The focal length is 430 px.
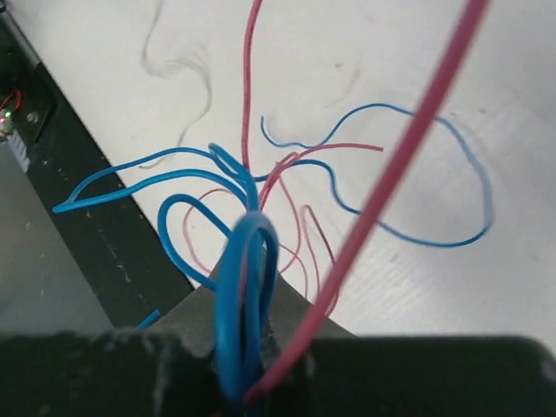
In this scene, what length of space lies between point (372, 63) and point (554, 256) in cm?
16.4

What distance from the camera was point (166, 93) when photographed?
0.395 metres

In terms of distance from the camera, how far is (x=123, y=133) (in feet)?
1.410

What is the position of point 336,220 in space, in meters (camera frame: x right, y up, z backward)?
(0.043, -0.009, -0.323)

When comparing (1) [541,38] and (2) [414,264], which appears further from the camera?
(2) [414,264]

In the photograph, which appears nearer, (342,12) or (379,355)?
(379,355)

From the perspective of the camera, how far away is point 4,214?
0.576m

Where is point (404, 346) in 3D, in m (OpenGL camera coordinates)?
(0.010, -0.011, -0.034)

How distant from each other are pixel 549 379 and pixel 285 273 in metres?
0.319

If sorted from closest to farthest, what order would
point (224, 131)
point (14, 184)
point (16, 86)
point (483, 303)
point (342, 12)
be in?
point (483, 303) < point (342, 12) < point (224, 131) < point (16, 86) < point (14, 184)

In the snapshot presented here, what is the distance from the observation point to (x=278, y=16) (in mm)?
328

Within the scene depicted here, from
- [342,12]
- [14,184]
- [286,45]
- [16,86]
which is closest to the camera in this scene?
[342,12]

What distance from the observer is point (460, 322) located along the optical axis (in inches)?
11.29

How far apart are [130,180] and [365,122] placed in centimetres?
25.1

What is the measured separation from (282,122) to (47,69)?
0.334m

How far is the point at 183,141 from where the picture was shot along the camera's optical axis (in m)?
0.390

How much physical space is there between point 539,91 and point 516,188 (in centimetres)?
5.6

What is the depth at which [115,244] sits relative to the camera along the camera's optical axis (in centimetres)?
45.6

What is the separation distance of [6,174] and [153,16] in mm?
338

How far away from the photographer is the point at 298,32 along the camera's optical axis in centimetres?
32.1

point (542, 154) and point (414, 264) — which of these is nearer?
point (542, 154)

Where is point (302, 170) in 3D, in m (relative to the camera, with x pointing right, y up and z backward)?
(0.018, 0.030, -0.332)

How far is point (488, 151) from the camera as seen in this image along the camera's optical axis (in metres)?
0.267
